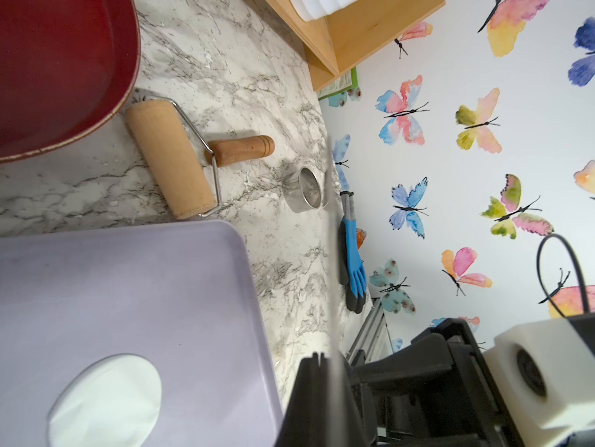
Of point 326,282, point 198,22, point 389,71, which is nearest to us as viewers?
point 198,22

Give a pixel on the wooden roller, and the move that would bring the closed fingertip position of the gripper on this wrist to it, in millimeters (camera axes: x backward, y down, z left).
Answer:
(169, 158), offset (-137, -105, 119)

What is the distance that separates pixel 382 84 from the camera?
24.57 inches

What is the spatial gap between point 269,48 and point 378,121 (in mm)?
313

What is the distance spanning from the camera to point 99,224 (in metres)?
0.206

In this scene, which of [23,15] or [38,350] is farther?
[23,15]

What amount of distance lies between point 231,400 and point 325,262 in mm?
282

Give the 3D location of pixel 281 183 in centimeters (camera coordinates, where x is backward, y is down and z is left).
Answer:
(-42.4, -6.2, 2.4)

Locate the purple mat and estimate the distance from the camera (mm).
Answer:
(112, 289), 200 mm

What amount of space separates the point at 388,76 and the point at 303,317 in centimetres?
57.5

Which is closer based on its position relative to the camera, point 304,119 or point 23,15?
point 23,15

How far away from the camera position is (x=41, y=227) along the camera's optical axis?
0.588ft

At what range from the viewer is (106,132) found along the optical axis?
22.4 centimetres

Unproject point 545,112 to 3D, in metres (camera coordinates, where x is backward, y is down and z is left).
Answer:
(-0.475, -0.214, -0.509)

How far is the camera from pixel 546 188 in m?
0.491

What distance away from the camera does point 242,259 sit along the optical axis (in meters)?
0.313

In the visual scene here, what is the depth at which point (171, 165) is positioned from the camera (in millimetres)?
232

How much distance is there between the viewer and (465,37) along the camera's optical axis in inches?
20.80

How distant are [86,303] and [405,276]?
65.6 centimetres
